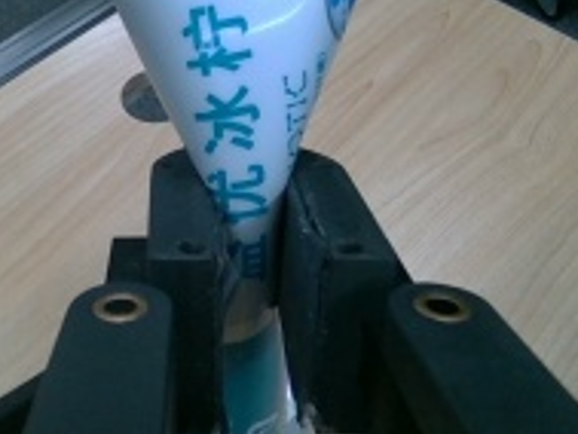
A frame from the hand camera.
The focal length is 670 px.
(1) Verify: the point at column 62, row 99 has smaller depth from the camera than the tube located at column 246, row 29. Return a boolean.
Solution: False
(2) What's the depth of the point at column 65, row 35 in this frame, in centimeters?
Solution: 124.3 cm
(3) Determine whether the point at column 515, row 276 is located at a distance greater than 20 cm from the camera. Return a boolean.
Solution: True
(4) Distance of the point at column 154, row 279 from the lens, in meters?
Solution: 0.077 m
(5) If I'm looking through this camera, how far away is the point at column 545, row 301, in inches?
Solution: 15.5 in
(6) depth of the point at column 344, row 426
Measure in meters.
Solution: 0.088 m
